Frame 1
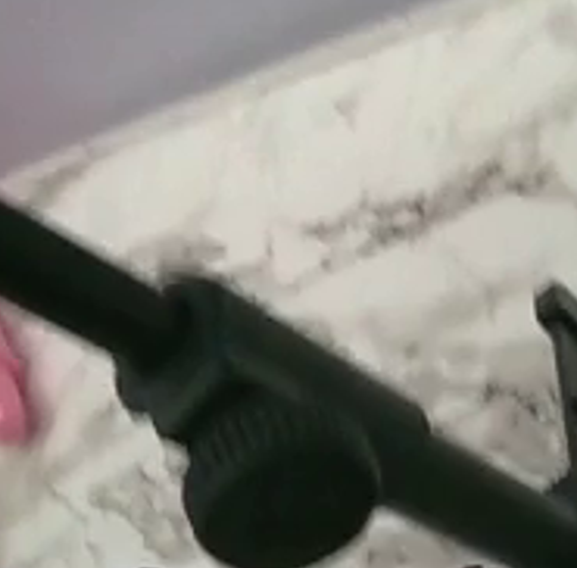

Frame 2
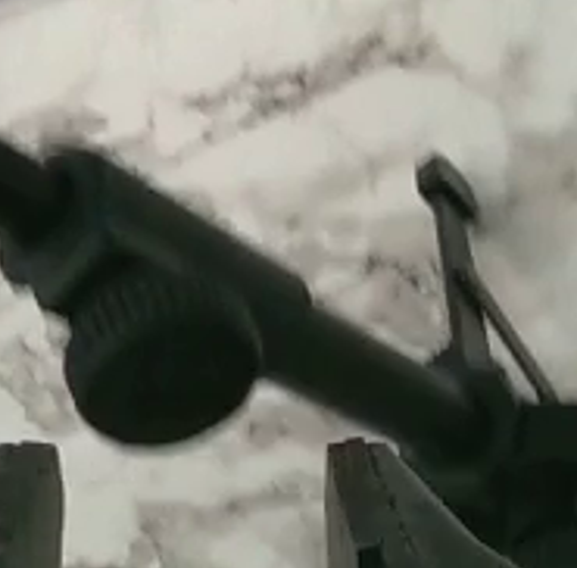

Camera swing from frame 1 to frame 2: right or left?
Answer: right
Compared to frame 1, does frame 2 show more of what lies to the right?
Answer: yes
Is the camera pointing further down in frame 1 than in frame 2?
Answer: no
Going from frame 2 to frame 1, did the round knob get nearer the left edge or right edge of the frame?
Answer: right edge
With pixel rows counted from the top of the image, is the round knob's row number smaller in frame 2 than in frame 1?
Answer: yes
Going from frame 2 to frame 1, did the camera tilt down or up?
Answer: up
